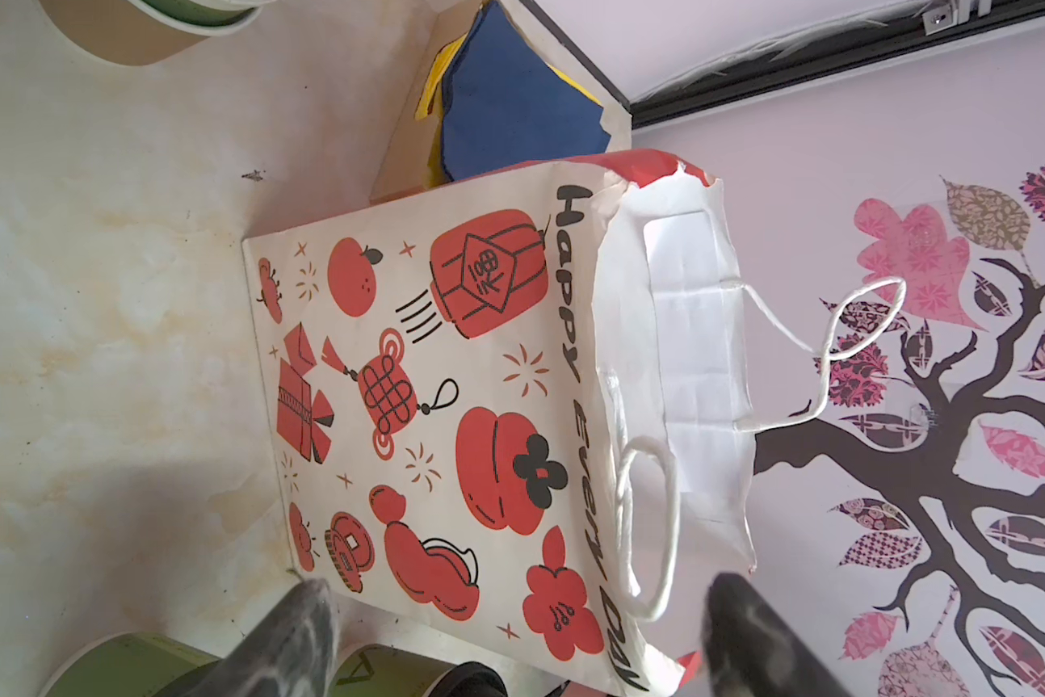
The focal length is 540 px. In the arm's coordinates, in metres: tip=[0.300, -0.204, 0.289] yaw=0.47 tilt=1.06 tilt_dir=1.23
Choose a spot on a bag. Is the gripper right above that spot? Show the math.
Bag: pixel (498, 330)
Going straight down, the gripper lands at: (43, 485)
Offset right in the image: about 0.102 m
Offset up in the image: about 0.065 m
Image right, in the arm's axes = (cos(yaw), sin(yaw)) = (cos(0.47), sin(0.47)) = (0.892, 0.453)
Image up, in the arm's axes = (-sin(yaw), cos(yaw)) = (-0.453, 0.892)
Move = offset right * image right + offset up * image up = 0.102 * (0.892, 0.453) + 0.065 * (-0.453, 0.892) = (0.062, 0.104) m
Target = tip + move = (0.300, -0.204) + (0.062, 0.104) = (0.362, -0.100) m
Distance to move = sqrt(0.062^2 + 0.104^2) = 0.121 m
Lined up (within 0.02 m)? 0.121 >= 0.02, so no
